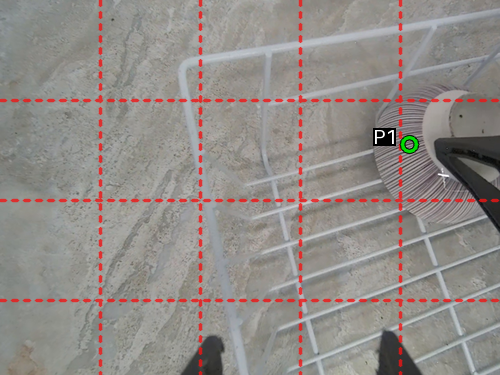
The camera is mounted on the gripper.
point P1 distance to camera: 9.7 in
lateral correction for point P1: Right: 3.4 in
